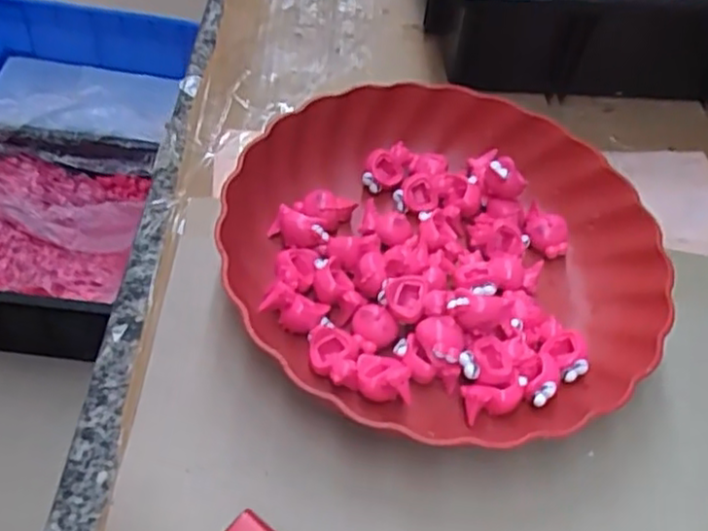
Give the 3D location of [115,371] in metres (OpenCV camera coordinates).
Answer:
(-0.128, 0.057, 0.377)

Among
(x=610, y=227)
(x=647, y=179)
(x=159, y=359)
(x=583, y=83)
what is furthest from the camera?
(x=583, y=83)

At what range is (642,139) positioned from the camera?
543 millimetres

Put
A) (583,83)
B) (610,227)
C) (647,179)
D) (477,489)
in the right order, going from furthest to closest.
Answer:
(583,83), (647,179), (610,227), (477,489)

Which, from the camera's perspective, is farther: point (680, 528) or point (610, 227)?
point (610, 227)

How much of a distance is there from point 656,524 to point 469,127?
0.271 metres

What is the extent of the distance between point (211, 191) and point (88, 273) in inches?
33.83

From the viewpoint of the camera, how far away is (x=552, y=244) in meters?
0.441

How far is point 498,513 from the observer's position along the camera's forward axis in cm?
34.7

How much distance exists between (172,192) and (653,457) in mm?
323

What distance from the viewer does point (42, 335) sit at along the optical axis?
113.7cm

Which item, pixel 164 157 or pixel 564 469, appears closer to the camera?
pixel 564 469

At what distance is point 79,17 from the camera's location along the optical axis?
1616mm

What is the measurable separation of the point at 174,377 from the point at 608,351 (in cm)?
23.7

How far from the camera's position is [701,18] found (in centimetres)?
50.1

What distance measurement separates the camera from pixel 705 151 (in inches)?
21.76

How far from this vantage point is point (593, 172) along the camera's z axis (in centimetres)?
44.6

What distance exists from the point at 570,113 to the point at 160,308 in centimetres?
34.2

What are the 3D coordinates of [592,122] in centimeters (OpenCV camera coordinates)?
(18.2, -10.9, 54.7)

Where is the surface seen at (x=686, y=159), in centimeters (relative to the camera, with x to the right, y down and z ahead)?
(24.6, -7.9, 53.1)

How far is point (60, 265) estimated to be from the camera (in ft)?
4.066

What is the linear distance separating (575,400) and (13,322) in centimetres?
98.1

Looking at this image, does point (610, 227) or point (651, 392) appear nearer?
point (651, 392)
